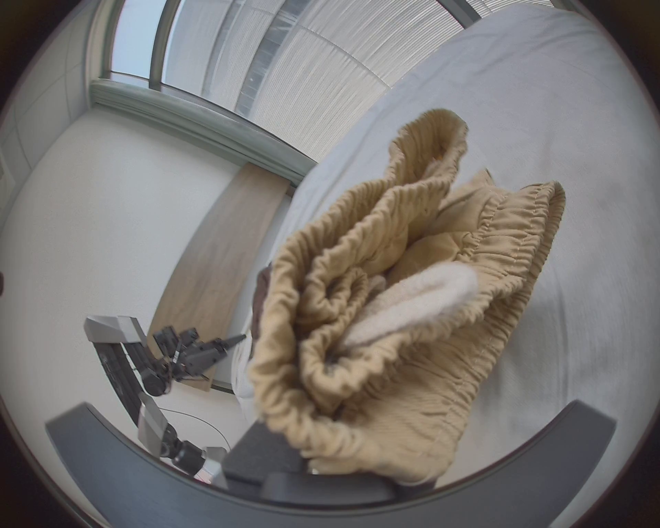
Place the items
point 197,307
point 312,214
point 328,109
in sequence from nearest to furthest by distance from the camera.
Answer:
1. point 312,214
2. point 197,307
3. point 328,109

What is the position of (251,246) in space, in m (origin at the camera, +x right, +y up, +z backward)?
(-0.481, 0.108, -1.042)

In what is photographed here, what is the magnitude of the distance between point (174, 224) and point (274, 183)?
0.776 metres

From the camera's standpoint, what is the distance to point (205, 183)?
1060 millimetres

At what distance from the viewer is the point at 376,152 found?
41.0 centimetres

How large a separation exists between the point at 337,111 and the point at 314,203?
2.451 ft

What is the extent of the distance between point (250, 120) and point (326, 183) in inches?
39.24

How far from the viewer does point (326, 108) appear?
900mm

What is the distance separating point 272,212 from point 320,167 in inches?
17.73

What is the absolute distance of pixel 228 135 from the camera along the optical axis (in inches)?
38.35

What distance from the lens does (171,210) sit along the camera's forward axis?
87.8 cm

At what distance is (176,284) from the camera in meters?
0.763

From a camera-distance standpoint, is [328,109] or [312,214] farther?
[328,109]

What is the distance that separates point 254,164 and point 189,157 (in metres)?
0.537

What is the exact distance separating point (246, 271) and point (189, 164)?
98.1 cm

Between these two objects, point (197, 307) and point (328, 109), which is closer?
point (197, 307)

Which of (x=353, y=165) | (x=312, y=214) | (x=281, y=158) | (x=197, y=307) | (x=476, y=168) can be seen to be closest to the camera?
(x=476, y=168)

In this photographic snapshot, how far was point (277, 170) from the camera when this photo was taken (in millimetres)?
1248

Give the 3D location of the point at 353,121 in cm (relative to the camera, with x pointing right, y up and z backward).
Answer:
(15.1, 90.5, -94.2)

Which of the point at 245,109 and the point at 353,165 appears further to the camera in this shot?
the point at 245,109

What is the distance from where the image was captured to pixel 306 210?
75.6 cm

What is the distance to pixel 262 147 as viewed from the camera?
1074mm

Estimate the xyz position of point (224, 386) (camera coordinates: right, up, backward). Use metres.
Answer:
(-0.551, -0.644, -0.734)
